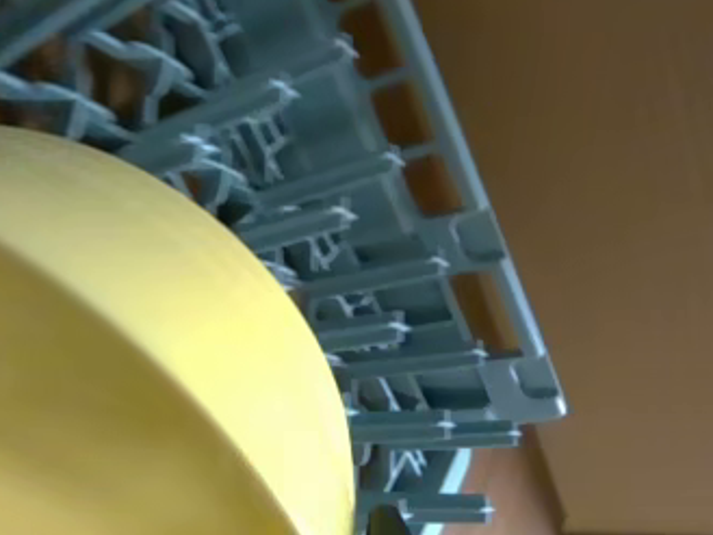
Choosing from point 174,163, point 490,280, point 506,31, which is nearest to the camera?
point 174,163

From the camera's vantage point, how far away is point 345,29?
351 mm

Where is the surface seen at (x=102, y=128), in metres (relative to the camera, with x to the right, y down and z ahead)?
(-0.102, -0.056, 0.281)

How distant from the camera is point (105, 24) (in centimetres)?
28.3

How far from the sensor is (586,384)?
570 mm

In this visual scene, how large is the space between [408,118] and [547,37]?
0.478ft

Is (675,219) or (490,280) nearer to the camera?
(490,280)

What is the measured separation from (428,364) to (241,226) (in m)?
0.146

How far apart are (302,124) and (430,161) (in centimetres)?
7.0

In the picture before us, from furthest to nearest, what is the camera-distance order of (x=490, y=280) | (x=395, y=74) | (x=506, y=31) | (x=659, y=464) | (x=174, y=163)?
(x=659, y=464) > (x=506, y=31) > (x=490, y=280) > (x=395, y=74) > (x=174, y=163)

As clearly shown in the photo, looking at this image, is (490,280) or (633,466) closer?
(490,280)

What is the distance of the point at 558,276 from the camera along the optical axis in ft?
1.735

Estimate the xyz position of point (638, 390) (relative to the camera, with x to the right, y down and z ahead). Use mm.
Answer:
(222, 97, 553)

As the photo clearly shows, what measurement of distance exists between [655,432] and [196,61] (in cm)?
45.7

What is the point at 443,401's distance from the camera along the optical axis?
1.445ft

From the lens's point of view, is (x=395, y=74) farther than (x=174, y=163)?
Yes

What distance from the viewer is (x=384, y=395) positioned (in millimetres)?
414

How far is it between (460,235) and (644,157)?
0.536 ft

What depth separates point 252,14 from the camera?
0.350 meters

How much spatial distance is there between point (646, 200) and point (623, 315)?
0.317 feet

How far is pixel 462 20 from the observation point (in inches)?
18.26

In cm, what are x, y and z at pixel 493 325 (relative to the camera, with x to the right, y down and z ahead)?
(7.8, 3.4, 40.5)

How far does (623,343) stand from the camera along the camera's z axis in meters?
0.536
